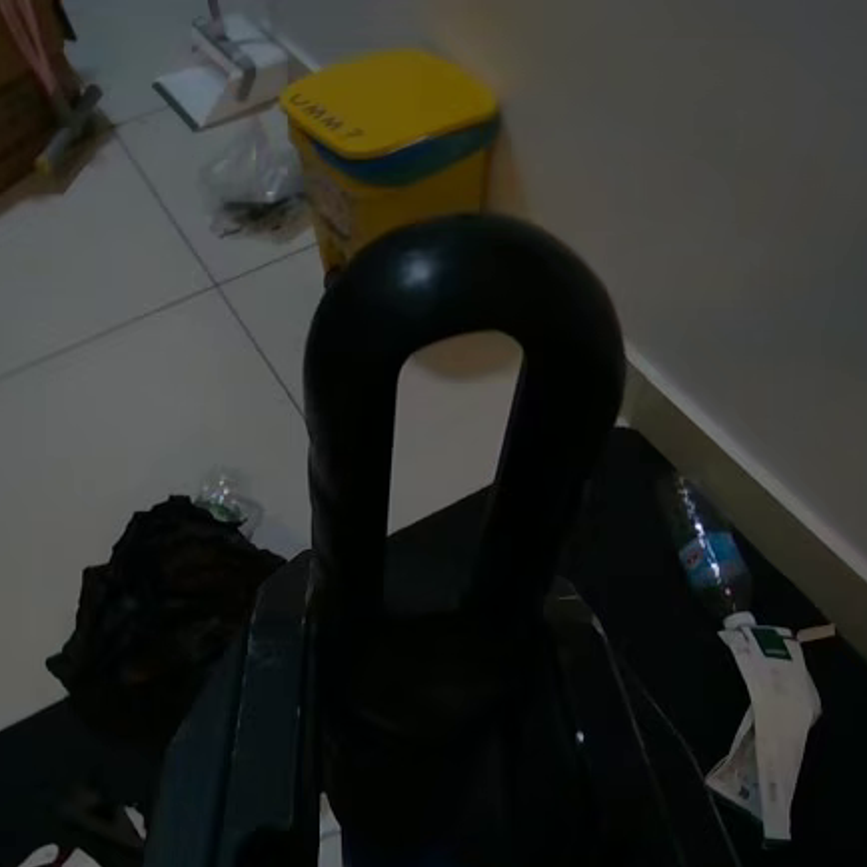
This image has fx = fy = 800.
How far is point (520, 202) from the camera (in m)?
0.929
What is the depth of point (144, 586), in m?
0.727
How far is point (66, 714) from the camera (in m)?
0.773
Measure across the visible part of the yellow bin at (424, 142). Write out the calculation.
Actual span ≈ 22.8 cm
Endpoints: (304, 174), (495, 124)
Span in the image = √((495 − 304)² + (174 − 124)²) = 197 px
